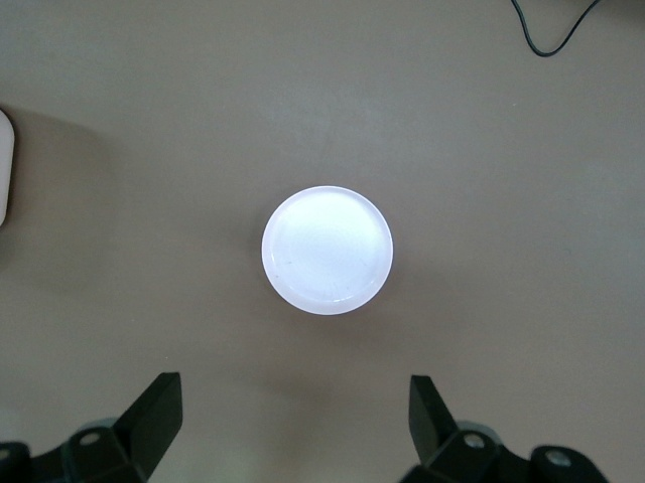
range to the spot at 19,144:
561 mm
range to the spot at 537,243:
554 mm
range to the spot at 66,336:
606 mm
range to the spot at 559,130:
528 mm
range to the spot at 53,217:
577 mm
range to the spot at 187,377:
609 mm
